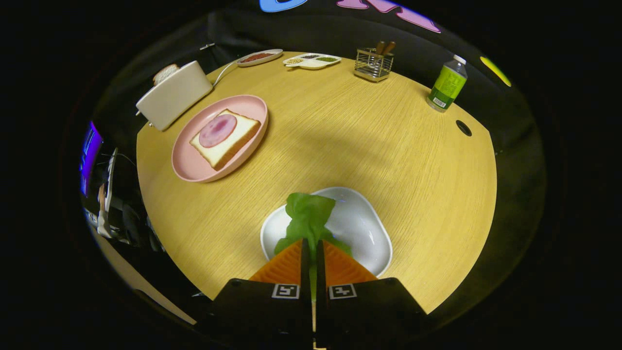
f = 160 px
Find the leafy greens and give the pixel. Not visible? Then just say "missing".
column 309, row 216

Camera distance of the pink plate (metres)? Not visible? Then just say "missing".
0.232 meters

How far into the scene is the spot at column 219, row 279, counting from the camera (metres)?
0.170 meters

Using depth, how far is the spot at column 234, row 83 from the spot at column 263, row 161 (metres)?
0.404 meters

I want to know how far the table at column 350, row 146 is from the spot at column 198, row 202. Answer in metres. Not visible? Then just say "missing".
0.282 meters

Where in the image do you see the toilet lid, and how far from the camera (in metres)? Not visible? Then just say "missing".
missing

